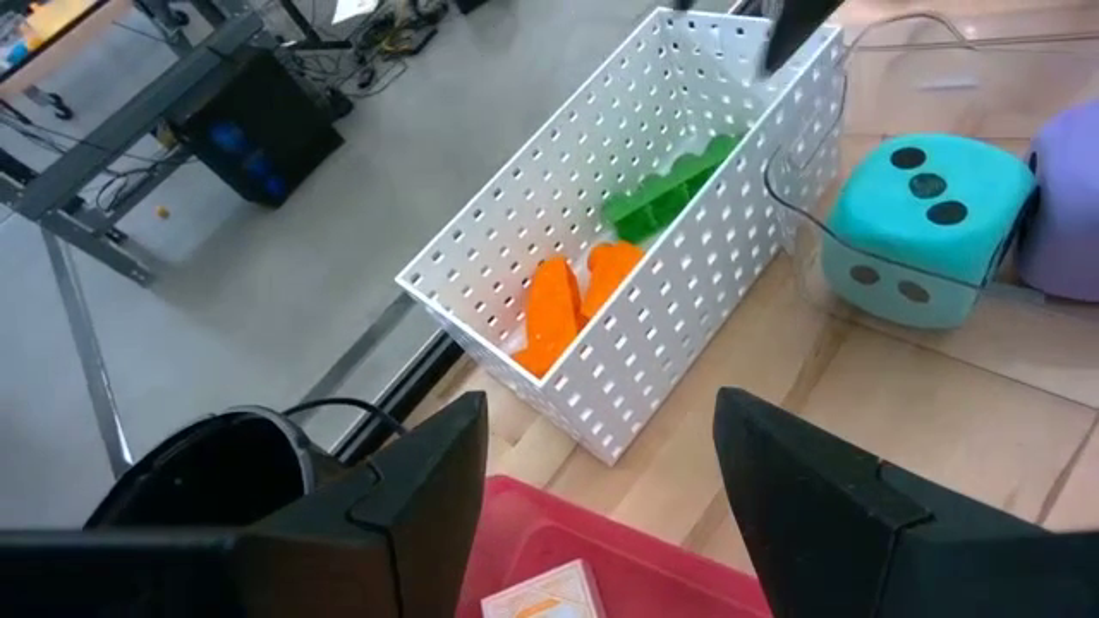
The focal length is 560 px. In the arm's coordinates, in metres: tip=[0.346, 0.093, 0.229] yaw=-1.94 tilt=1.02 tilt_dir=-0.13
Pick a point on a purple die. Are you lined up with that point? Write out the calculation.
Purple die: pixel (1058, 239)
Where the gripper would land if lowered vertically: (735, 597)
Gap right in the image ≈ 0.192 m
Gap up in the image ≈ 0.145 m
Image right, in the arm's axes = (cos(yaw), sin(yaw)) = (cos(-1.94), sin(-1.94)) = (-0.361, -0.933)
Image up, in the arm's axes = (-sin(yaw), cos(yaw)) = (0.933, -0.361)
Move = gap right · image right + gap up · image up = 0.192 · (-0.361, -0.933) + 0.145 · (0.933, -0.361) = (0.066, -0.231) m
Target = tip + move = (0.346, 0.093) + (0.066, -0.231) = (0.412, -0.138) m
Length of the move = √(0.066² + (-0.231)²) = 0.240 m
Lined up (within 0.02 m)? 0.240 ≥ 0.02, so no
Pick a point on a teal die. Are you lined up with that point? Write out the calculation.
Teal die: pixel (936, 189)
Where the gripper would land if lowered vertically: (735, 597)
Gap right in the image ≈ 0.143 m
Gap up in the image ≈ 0.173 m
Image right, in the arm's axes = (cos(yaw), sin(yaw)) = (cos(-1.94), sin(-1.94)) = (-0.361, -0.933)
Image up, in the arm's axes = (-sin(yaw), cos(yaw)) = (0.933, -0.361)
Move = gap right · image right + gap up · image up = 0.143 · (-0.361, -0.933) + 0.173 · (0.933, -0.361) = (0.110, -0.196) m
Target = tip + move = (0.346, 0.093) + (0.110, -0.196) = (0.456, -0.103) m
Length of the move = √(0.110² + (-0.196)²) = 0.225 m
Lined up (within 0.02 m)? 0.225 ≥ 0.02, so no
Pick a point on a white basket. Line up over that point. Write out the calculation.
White basket: pixel (673, 93)
Where the gripper would land if lowered vertically: (735, 597)
Gap right in the image ≈ 0.023 m (as if seen from straight overhead; perspective puts the point's pixel left of the landing spot)
Gap up in the image ≈ 0.371 m
Image right, in the arm's axes = (cos(yaw), sin(yaw)) = (cos(-1.94), sin(-1.94)) = (-0.361, -0.933)
Image up, in the arm's axes = (-sin(yaw), cos(yaw)) = (0.933, -0.361)
Move = gap right · image right + gap up · image up = 0.023 · (-0.361, -0.933) + 0.371 · (0.933, -0.361) = (0.338, -0.155) m
Target = tip + move = (0.346, 0.093) + (0.338, -0.155) = (0.684, -0.062) m
Length of the move = √(0.338² + (-0.155)²) = 0.372 m
Lined up before moving (within 0.02 m)? 0.372 ≥ 0.02, so no
